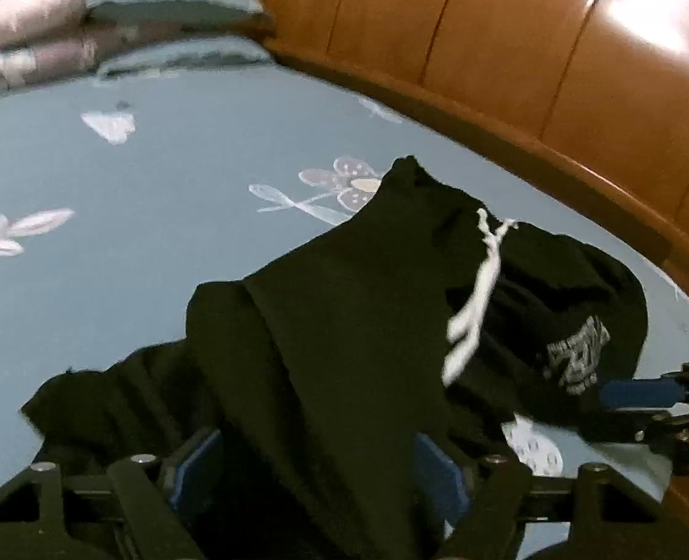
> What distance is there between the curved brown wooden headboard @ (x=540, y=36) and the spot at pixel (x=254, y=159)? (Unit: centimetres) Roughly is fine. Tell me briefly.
The distance is about 52 centimetres.
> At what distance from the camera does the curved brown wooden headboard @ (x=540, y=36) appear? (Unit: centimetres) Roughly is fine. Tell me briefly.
That's 66 centimetres.
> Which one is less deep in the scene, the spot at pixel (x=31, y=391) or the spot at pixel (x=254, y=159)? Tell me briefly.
Should be the spot at pixel (x=31, y=391).
